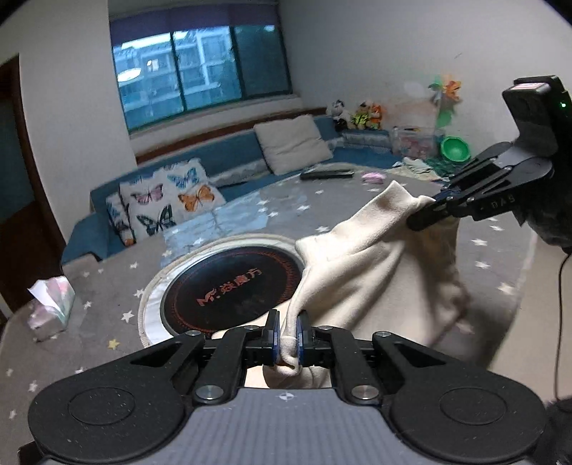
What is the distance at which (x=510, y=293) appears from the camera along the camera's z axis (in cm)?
27.6

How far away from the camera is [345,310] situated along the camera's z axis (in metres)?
0.17

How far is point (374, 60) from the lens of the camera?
6.129 feet

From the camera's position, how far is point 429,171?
4.980 feet

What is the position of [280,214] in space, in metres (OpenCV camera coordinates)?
(-0.017, -0.085, 0.598)

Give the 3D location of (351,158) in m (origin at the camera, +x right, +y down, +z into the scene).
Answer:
(0.529, -0.773, 2.087)

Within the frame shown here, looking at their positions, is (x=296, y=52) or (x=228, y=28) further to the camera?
(x=296, y=52)

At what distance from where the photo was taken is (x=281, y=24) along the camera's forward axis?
2449 millimetres

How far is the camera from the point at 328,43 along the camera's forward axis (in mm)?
2137

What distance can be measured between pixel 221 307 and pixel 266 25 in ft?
11.40

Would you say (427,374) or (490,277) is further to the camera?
(490,277)

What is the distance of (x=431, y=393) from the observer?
0.05 meters

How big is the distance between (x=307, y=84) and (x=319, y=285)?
10.539ft

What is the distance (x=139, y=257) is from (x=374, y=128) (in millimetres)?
2320

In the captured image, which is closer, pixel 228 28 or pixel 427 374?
pixel 427 374

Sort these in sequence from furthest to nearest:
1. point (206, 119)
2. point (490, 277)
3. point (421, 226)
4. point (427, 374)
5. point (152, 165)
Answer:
1. point (206, 119)
2. point (152, 165)
3. point (490, 277)
4. point (421, 226)
5. point (427, 374)

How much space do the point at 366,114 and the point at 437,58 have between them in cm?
92.9

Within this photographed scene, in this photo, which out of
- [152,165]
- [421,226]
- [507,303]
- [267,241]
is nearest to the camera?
[421,226]

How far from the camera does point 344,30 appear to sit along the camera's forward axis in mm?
1910

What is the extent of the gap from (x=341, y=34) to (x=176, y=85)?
176.2 centimetres

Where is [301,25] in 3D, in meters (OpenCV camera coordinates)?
(0.158, -2.603, 2.239)

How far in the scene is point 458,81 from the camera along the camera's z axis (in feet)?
4.54

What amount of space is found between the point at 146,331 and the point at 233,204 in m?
0.44
